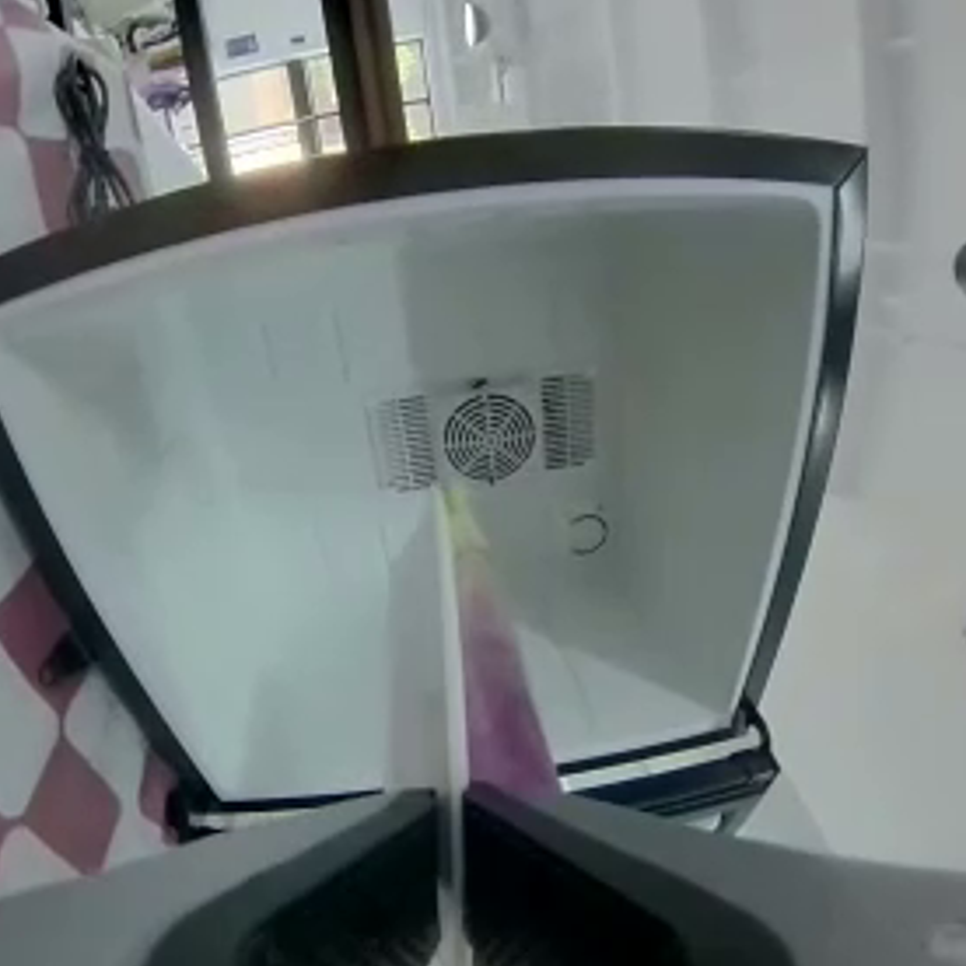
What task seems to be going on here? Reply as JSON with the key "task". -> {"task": "putting a thin flat item into a small fridge or cooler"}
Let's figure out how wide the round fan vent @ (481, 425) is. [cm] No need to be exact. Tell me briefly. -> 9 centimeters wide.
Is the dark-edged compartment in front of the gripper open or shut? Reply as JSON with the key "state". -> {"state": "open"}
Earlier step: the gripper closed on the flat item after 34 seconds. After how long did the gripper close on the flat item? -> After 34 seconds
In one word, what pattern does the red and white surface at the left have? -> Checkered
distance from camera to the round fan vent @ (481, 425)? [cm] No need to be exact. Tell me briefly. -> That's 48 centimeters.
